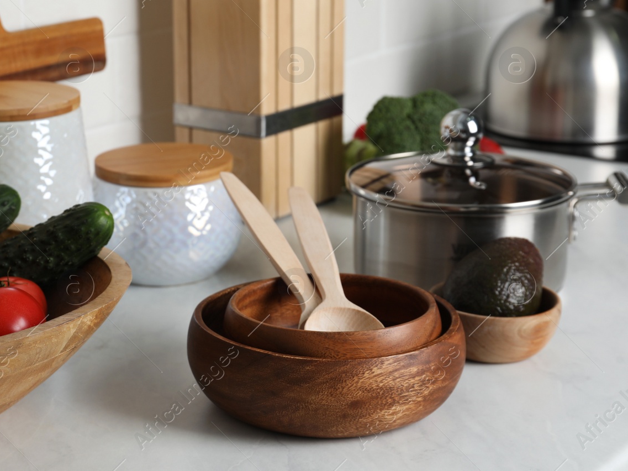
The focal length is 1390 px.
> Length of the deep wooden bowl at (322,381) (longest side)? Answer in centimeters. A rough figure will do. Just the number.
15
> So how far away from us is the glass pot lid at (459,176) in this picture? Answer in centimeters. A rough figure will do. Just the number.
100
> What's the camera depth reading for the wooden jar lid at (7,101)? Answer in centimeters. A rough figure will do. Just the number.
101
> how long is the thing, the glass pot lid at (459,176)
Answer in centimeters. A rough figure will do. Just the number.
16
